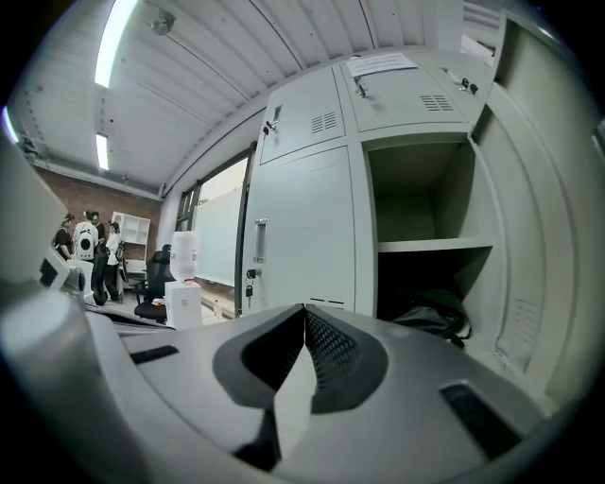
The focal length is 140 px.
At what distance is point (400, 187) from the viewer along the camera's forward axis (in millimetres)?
465

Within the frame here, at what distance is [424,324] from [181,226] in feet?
13.687

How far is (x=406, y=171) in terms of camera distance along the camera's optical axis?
35.4 centimetres

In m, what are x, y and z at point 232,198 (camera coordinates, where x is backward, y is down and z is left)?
(-1.813, -0.524, 1.016)

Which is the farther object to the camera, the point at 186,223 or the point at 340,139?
the point at 186,223

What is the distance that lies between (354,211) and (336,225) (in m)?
0.044

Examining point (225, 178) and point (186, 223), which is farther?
point (186, 223)

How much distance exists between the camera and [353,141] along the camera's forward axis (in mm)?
271

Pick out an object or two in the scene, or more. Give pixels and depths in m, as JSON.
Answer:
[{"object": "grey lockers", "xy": [303, 117], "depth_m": 0.352}, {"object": "closed door", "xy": [303, 227], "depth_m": 0.296}]

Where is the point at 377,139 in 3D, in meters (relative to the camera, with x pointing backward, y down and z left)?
(-0.248, -0.206, -0.152)

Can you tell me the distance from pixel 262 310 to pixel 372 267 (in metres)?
0.269

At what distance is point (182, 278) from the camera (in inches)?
40.48

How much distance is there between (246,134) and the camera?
156.5 cm

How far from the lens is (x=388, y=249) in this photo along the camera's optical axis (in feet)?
0.833

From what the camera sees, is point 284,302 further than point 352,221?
Yes

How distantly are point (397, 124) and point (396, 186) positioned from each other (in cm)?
27.7

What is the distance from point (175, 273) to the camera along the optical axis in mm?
1008

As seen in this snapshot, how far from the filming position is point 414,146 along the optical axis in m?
0.248
